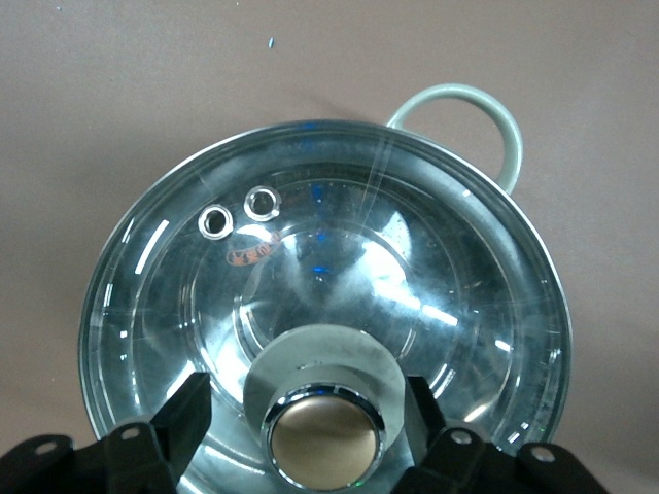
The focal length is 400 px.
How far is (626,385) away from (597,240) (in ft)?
0.449

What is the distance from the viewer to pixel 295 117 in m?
0.305

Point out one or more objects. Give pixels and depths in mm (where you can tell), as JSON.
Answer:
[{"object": "lid", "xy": [434, 257]}, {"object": "grey loop handle", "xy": [510, 139]}, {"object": "copper knob", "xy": [321, 444], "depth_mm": 136}]

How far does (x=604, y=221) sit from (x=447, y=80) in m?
0.173

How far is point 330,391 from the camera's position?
13.4cm

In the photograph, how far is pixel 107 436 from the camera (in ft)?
0.353

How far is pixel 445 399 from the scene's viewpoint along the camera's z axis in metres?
0.245

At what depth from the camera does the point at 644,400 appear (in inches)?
13.93

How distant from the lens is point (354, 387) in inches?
5.45

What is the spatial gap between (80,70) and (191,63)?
0.083 m

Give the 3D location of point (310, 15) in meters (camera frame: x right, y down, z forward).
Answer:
(-0.016, -0.174, 0.292)

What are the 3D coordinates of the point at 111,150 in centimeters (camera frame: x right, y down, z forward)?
(-17.1, -7.8, 30.6)

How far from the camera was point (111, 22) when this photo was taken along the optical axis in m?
0.290

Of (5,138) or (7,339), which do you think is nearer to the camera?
(5,138)

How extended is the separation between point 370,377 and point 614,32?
0.325 meters

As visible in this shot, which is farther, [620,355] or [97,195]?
[620,355]

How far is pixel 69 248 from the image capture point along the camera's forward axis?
0.319m

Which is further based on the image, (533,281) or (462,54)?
(462,54)
